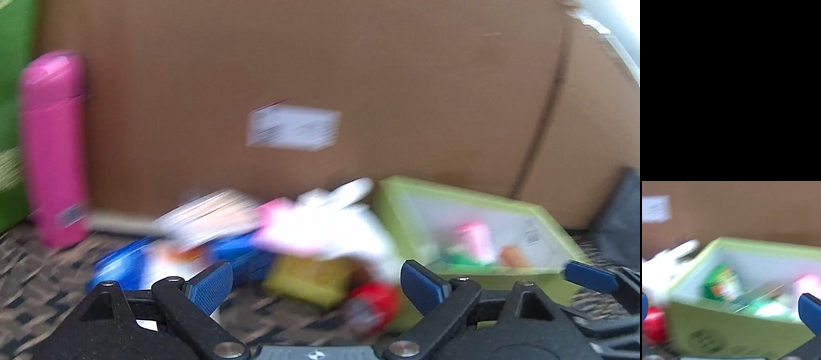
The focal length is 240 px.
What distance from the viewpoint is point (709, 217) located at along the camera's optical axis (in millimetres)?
344

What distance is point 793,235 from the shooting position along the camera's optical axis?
337 mm

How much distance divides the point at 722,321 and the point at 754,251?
0.515 feet

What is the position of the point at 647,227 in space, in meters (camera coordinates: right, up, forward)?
(-0.139, 0.068, 0.367)

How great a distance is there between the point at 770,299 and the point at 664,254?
18.6 cm

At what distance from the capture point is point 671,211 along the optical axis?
1.140 feet

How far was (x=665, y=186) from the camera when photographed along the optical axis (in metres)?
0.329

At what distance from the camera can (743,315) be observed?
0.641ft

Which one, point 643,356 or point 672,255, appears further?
point 672,255

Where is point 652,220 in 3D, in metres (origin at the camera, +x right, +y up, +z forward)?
(-0.128, 0.079, 0.359)

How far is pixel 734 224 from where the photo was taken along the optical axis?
13.52 inches

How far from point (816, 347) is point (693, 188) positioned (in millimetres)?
305

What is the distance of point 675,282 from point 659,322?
0.170ft

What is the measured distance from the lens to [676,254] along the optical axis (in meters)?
0.344

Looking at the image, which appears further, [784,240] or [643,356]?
[784,240]

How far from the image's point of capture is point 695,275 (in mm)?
298

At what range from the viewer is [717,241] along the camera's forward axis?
13.77 inches

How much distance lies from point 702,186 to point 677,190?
0.039m

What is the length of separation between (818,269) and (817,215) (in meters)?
0.077

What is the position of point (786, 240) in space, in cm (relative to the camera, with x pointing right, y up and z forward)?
(8.2, 4.4, 34.3)
